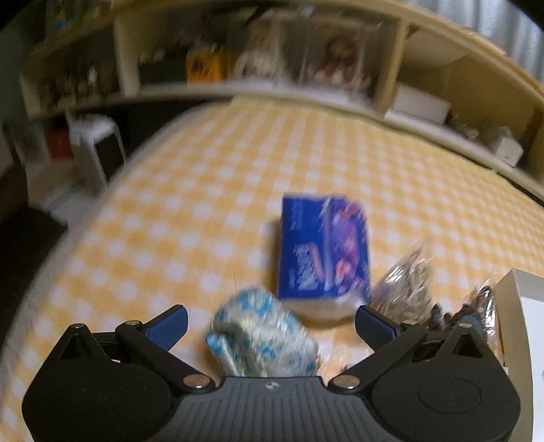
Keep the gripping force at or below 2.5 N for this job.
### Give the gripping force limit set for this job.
The gripping force limit is 2.5 N.

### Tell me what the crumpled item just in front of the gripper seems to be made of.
It seems to be made of thin, shiny plastic.

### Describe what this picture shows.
A dark two-fingered gripper is held over a yellow-and-white checked surface with a blue packet and some crumpled wrappers on it, and blurry shelves behind.

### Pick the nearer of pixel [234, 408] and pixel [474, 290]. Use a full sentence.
Of pixel [234, 408] and pixel [474, 290], the shallower in depth is pixel [234, 408].

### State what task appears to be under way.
The gripper seems to be picking up or sorting items lying on a table.

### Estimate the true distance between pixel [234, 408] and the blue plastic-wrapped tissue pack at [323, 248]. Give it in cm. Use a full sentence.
The direct distance between pixel [234, 408] and the blue plastic-wrapped tissue pack at [323, 248] works out to 17.9 cm.

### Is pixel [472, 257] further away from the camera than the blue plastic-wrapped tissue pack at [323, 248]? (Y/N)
Y

